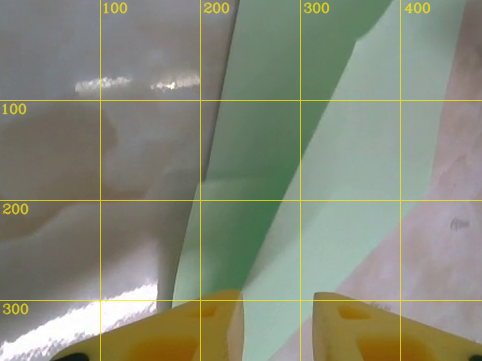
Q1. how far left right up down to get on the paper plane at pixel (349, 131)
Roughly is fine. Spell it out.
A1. right two centimetres and up two centimetres

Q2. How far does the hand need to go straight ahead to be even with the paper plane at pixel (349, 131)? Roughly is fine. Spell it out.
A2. six centimetres

